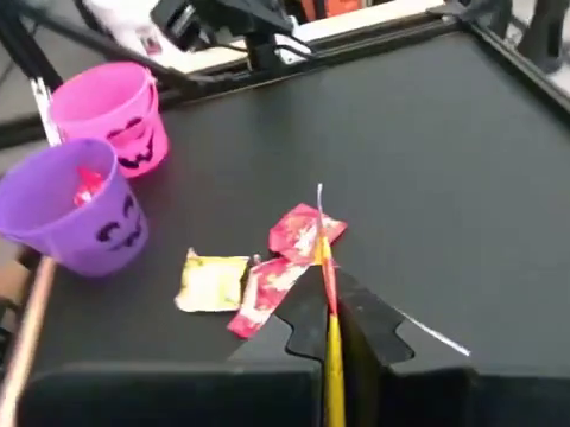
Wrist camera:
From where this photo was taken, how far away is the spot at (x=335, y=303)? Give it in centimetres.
Roughly 8.5 centimetres from the viewpoint.
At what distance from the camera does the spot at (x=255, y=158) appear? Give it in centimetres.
56.2 centimetres.
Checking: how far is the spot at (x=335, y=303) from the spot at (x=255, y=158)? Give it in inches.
Estimated: 19.3 inches.
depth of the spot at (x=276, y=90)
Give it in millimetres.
It's roughly 667 millimetres from the lens.
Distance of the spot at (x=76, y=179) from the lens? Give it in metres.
Around 0.492 metres.
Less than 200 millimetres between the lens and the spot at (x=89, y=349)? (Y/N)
N
